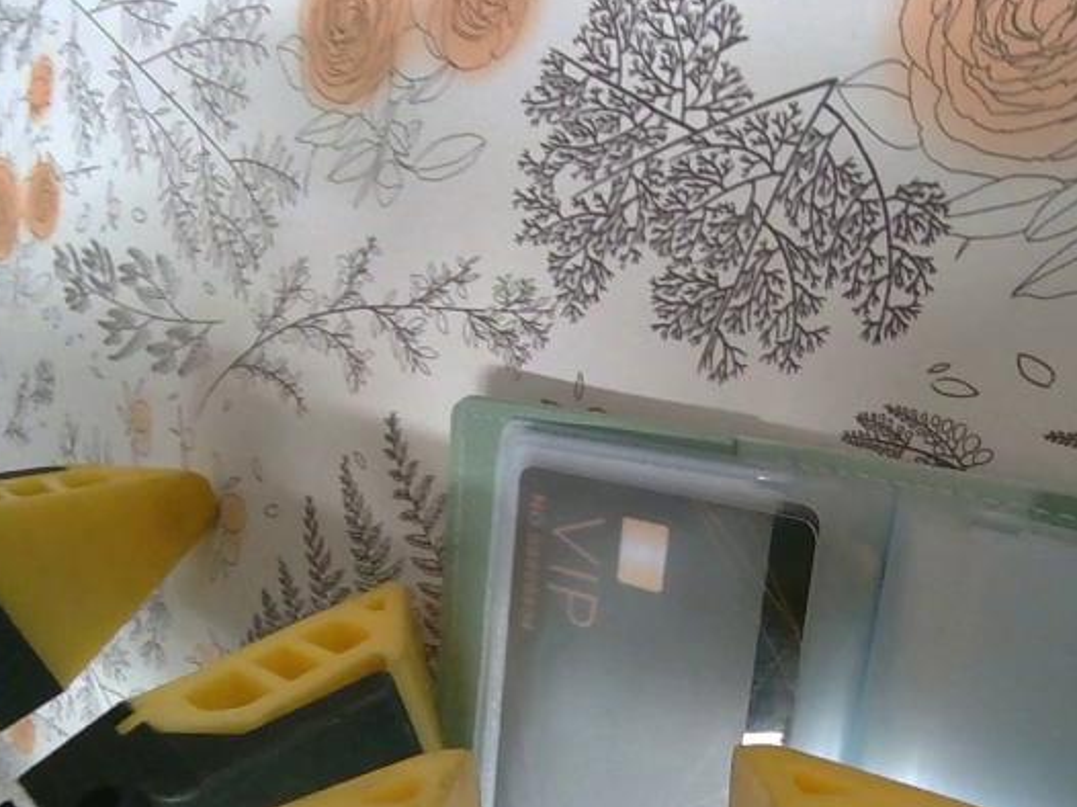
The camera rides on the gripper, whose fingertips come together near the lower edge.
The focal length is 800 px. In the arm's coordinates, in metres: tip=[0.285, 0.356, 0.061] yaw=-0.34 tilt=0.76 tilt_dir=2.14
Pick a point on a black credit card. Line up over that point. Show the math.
Black credit card: at (611, 705)
Where the gripper would land: (742, 711)
Offset right in the picture ≈ -0.024 m
Offset up in the picture ≈ -0.003 m
Picture right, in the arm's axes = (cos(yaw), sin(yaw)) = (cos(-0.34), sin(-0.34)) = (0.943, -0.333)
Picture up, in the arm's axes = (-sin(yaw), cos(yaw)) = (0.333, 0.943)
Move = offset right × picture right + offset up × picture up = -0.024 × (0.943, -0.333) + (-0.003) × (0.333, 0.943) = (-0.024, 0.005) m
Target = tip + move = (0.285, 0.356) + (-0.024, 0.005) = (0.261, 0.361) m
Distance to move = √((-0.024)² + 0.005²) = 0.025 m
Lined up already (within 0.02 m)? 0.025 ≥ 0.02, so no
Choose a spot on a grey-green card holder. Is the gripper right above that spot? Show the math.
Grey-green card holder: at (471, 525)
Where the gripper would land: (742, 711)
Offset right in the picture ≈ -0.066 m
Offset up in the picture ≈ 0.027 m
Picture right, in the arm's axes = (cos(yaw), sin(yaw)) = (cos(-0.34), sin(-0.34)) = (0.943, -0.333)
Picture up, in the arm's axes = (-sin(yaw), cos(yaw)) = (0.333, 0.943)
Move = offset right × picture right + offset up × picture up = -0.066 × (0.943, -0.333) + 0.027 × (0.333, 0.943) = (-0.053, 0.047) m
Target = tip + move = (0.285, 0.356) + (-0.053, 0.047) = (0.232, 0.403) m
Distance to move = √((-0.053)² + 0.047²) = 0.071 m
Lined up (within 0.02 m)? 0.071 ≥ 0.02, so no
